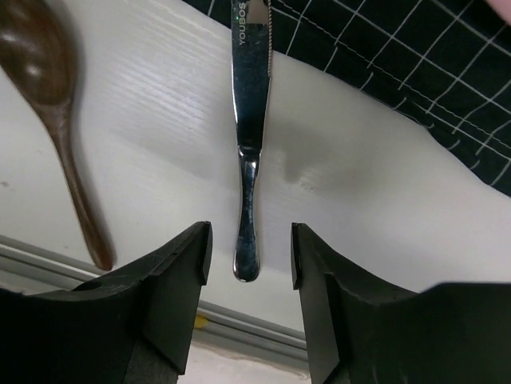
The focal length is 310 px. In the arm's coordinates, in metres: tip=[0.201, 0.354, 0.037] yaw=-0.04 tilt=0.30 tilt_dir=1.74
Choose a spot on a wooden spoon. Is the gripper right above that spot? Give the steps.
Wooden spoon: pixel (37, 58)
Where the gripper would land: (254, 200)
Offset right in the image: about -0.084 m
Offset up in the image: about 0.074 m
Image right, in the arm's axes = (cos(yaw), sin(yaw)) = (cos(-0.04), sin(-0.04)) = (0.999, -0.040)
Image up, in the arm's axes = (-sin(yaw), cos(yaw)) = (0.040, 0.999)
Move = offset right * image right + offset up * image up = -0.084 * (0.999, -0.040) + 0.074 * (0.040, 0.999) = (-0.081, 0.077) m
New position = tip + move = (0.201, 0.354) + (-0.081, 0.077) = (0.120, 0.431) m
Length of the move = sqrt((-0.081)^2 + 0.077^2) = 0.112 m
Lined up (within 0.02 m)? 0.112 >= 0.02, so no
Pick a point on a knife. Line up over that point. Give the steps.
Knife: pixel (251, 23)
Where the gripper would land: (254, 200)
Offset right in the image: about 0.000 m
Offset up in the image: about 0.085 m
Image right, in the arm's axes = (cos(yaw), sin(yaw)) = (cos(-0.04), sin(-0.04)) = (0.999, -0.040)
Image up, in the arm's axes = (-sin(yaw), cos(yaw)) = (0.040, 0.999)
Move = offset right * image right + offset up * image up = 0.000 * (0.999, -0.040) + 0.085 * (0.040, 0.999) = (0.003, 0.085) m
New position = tip + move = (0.201, 0.354) + (0.003, 0.085) = (0.204, 0.439) m
Length of the move = sqrt(0.003^2 + 0.085^2) = 0.085 m
Already lined up (within 0.02 m)? 0.085 >= 0.02, so no
